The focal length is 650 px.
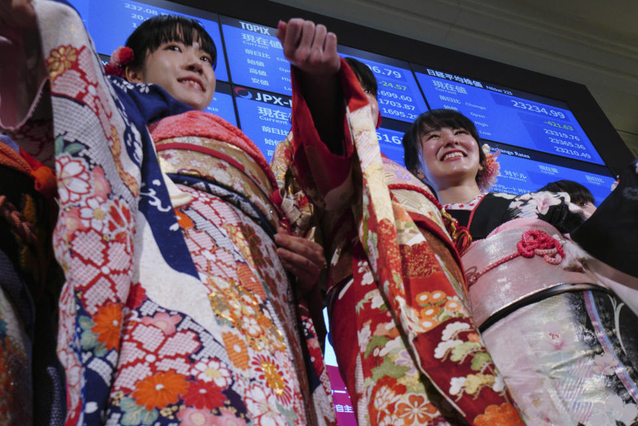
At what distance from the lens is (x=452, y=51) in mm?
3570

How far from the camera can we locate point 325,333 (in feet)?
3.93

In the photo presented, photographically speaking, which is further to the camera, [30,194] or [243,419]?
[30,194]

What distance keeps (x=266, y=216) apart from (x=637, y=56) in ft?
13.1

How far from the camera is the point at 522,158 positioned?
3.16m

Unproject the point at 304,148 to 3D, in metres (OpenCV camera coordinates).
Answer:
(-0.02, -0.11, 1.09)

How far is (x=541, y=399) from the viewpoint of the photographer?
105 centimetres

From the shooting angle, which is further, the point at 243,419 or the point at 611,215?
the point at 611,215

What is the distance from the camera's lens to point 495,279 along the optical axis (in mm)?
1220

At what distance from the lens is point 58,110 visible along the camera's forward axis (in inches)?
30.4

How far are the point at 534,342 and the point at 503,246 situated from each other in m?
0.22

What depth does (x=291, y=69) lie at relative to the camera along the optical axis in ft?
3.55

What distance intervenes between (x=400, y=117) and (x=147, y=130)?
2.13 metres

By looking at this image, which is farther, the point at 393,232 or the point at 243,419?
the point at 393,232

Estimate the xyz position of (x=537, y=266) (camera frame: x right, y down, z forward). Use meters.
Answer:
(0.41, 0.10, 1.21)

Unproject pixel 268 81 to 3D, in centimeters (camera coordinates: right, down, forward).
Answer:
(-21, -55, 271)

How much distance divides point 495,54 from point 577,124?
69 cm

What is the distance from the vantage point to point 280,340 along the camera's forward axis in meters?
0.88

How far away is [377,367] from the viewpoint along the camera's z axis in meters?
0.96

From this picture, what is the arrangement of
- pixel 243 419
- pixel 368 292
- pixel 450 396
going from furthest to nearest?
pixel 368 292
pixel 450 396
pixel 243 419

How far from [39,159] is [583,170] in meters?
2.96

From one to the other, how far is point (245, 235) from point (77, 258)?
0.96 ft

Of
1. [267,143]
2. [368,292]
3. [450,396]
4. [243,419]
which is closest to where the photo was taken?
[243,419]
